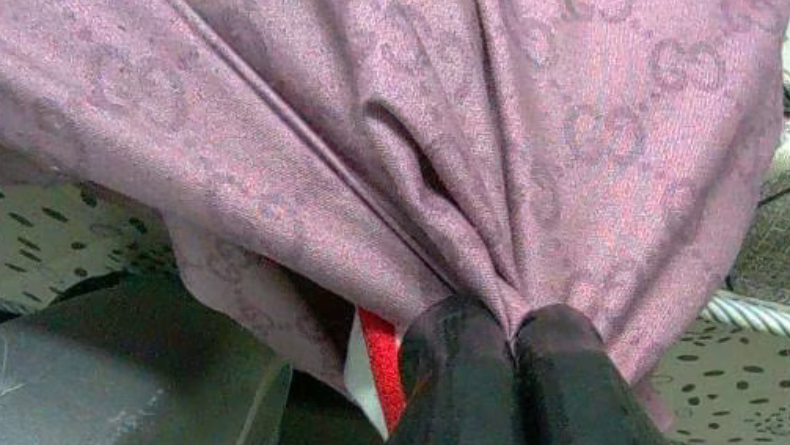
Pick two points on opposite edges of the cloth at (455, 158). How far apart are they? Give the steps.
Actual size ≈ 15.8 cm
Edge pixels: (30, 158), (768, 158)
Apparent size = 768 − 30 = 738 px
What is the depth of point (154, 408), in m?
0.150
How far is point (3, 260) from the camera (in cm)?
28.2
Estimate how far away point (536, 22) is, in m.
0.125
